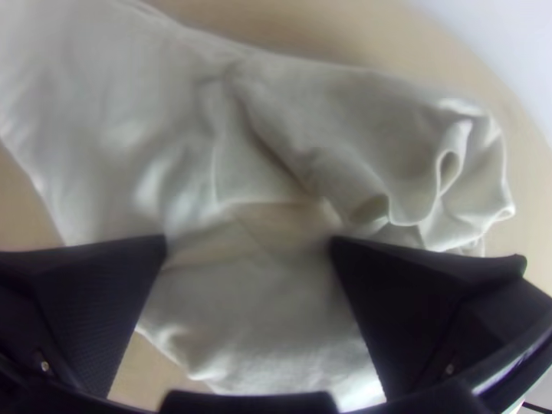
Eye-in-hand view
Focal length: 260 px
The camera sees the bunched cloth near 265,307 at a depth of 102 mm.
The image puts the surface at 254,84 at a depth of 110 mm.
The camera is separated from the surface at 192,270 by 102 mm.
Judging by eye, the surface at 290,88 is 109 mm from the camera.
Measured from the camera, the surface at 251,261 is 106 mm away.
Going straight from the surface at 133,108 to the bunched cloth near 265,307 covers 118 mm.
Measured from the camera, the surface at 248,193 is 110 mm away.
